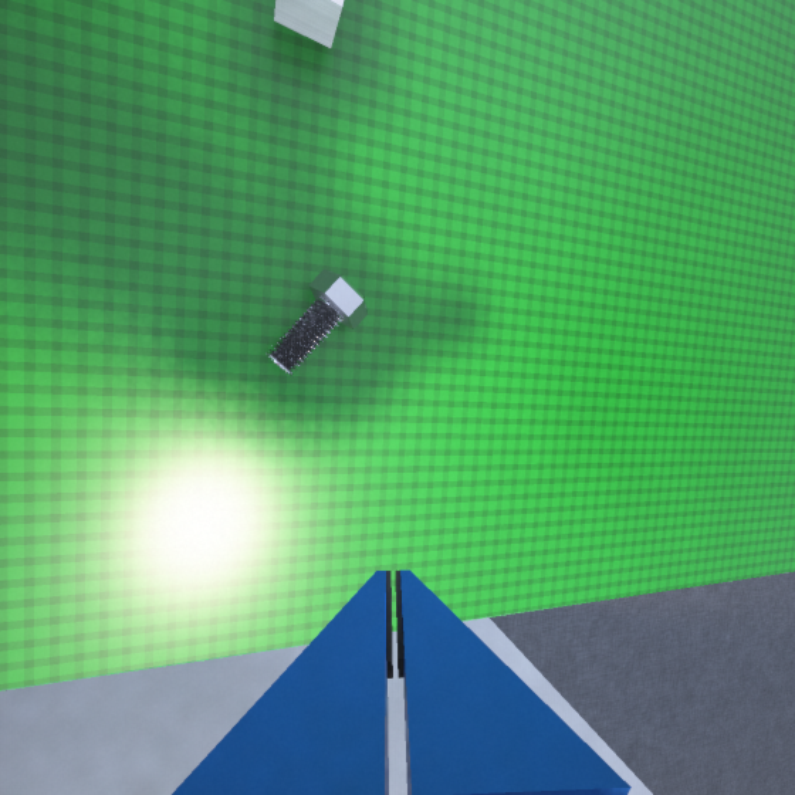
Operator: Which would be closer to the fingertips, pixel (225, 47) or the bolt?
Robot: the bolt
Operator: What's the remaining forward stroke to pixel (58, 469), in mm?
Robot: approximately 84 mm
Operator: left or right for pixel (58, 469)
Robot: left
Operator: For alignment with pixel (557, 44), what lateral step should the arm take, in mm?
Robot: right 97 mm
